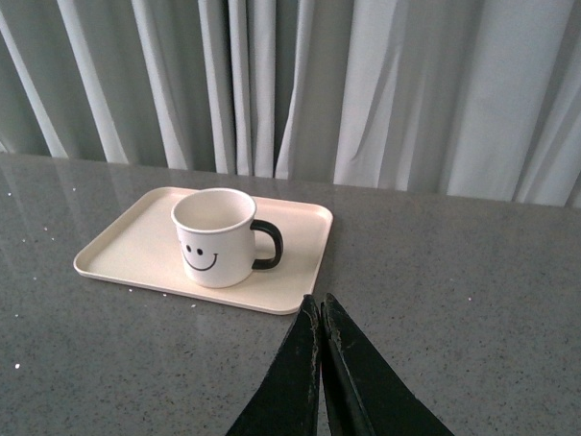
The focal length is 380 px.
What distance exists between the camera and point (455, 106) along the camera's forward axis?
581 mm

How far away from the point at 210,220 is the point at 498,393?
354 mm

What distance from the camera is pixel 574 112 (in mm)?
516

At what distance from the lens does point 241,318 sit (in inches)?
16.38

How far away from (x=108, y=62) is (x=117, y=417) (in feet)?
1.930

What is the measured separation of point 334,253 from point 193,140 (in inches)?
15.03

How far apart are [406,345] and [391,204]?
29.3 cm

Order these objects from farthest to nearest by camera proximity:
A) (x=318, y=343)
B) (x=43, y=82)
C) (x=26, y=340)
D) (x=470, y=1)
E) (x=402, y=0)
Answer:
(x=43, y=82) → (x=470, y=1) → (x=402, y=0) → (x=26, y=340) → (x=318, y=343)

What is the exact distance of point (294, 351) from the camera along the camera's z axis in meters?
0.075

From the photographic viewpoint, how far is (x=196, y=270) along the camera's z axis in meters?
0.437

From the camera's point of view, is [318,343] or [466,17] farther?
[466,17]

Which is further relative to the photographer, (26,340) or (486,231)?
(486,231)

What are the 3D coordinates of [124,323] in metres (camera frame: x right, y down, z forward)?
(-0.181, 0.114, 0.412)

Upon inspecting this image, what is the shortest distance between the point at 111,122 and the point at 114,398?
0.541 m

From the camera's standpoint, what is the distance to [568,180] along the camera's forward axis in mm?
572

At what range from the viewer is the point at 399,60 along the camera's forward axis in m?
0.515

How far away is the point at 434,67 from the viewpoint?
53.9 centimetres

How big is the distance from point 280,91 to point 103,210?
1.140 feet

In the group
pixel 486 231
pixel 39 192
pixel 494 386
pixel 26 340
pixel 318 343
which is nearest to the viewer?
pixel 318 343

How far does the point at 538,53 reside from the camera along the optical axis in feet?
1.589

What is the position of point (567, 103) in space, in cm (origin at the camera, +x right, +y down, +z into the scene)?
(37.2, -15.4, 51.2)

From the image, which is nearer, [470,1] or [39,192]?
[470,1]

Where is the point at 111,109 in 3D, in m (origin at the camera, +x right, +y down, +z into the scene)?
(-0.330, -0.202, 0.702)
